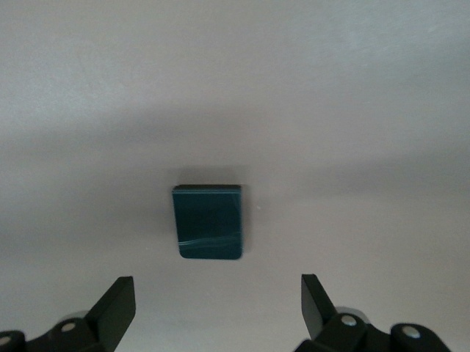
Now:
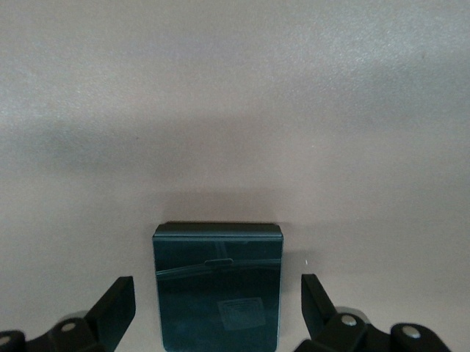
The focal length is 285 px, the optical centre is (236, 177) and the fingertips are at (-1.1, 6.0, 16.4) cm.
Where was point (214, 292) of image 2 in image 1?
[211, 223]
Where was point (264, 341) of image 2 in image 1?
[235, 251]
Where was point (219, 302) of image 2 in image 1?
[213, 229]
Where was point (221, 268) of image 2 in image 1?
[215, 210]
